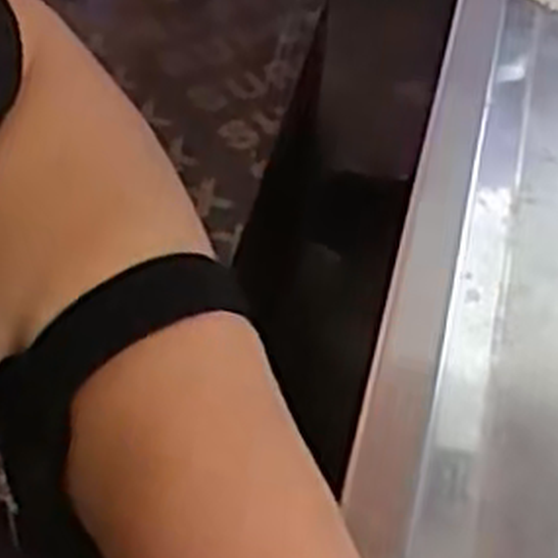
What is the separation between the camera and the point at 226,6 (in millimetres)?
848

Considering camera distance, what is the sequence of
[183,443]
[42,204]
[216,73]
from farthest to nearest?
[216,73] → [42,204] → [183,443]

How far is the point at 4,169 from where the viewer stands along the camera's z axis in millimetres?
337

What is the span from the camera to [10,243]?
335 mm

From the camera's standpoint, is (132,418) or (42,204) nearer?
(132,418)

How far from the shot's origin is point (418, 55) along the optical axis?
126.4 cm

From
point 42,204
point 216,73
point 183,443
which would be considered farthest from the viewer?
point 216,73

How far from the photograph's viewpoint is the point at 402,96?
1.299 m

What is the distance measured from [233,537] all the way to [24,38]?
16.3 cm

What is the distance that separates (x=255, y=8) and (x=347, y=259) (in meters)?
0.451

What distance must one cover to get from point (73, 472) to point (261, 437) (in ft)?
0.167

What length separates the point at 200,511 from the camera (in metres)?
0.290

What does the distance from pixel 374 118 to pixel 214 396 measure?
3.447 ft

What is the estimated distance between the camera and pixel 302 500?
29.5cm

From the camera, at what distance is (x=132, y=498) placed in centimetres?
29.7

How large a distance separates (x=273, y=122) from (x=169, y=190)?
0.428 metres

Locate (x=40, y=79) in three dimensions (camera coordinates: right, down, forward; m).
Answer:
(-0.072, -0.061, 0.348)

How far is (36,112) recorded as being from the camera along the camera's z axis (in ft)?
1.129

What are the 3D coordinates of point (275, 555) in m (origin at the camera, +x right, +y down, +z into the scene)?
(-0.001, 0.066, 0.283)

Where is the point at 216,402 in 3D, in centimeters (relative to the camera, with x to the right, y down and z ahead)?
(-1.6, 3.2, 30.9)

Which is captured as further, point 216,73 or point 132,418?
point 216,73

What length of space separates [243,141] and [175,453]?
0.486m
